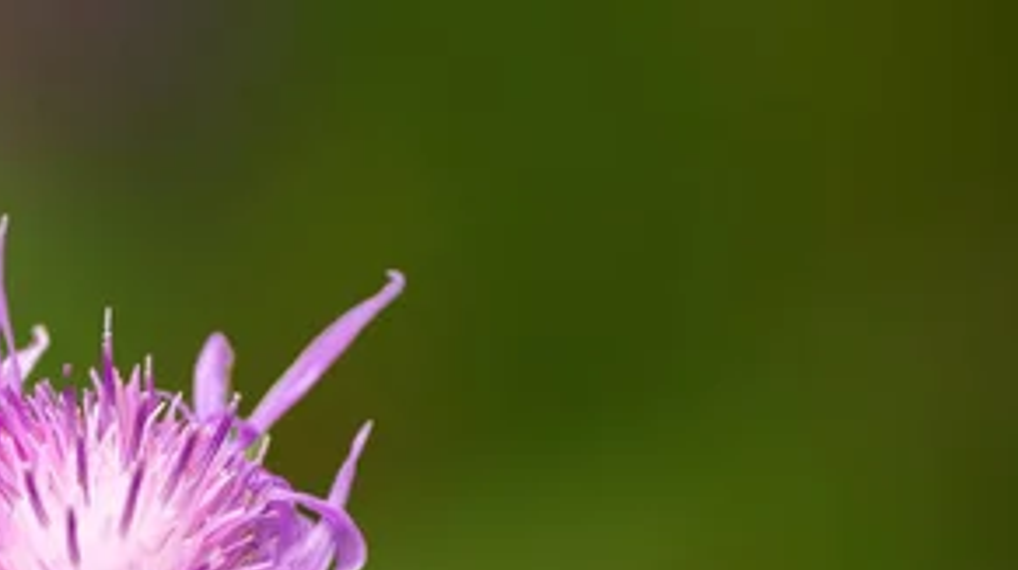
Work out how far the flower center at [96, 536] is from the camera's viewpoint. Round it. 0.15m
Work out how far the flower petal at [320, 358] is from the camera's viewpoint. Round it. 0.16m
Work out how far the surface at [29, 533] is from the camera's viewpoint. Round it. 0.15m
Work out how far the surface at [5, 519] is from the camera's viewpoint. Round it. 0.15m
